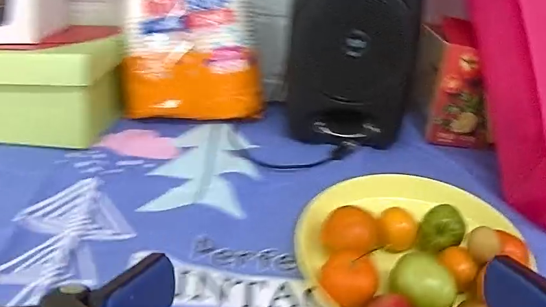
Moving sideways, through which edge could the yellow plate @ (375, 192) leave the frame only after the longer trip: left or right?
Left.
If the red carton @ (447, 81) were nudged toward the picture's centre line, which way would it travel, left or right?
Left.
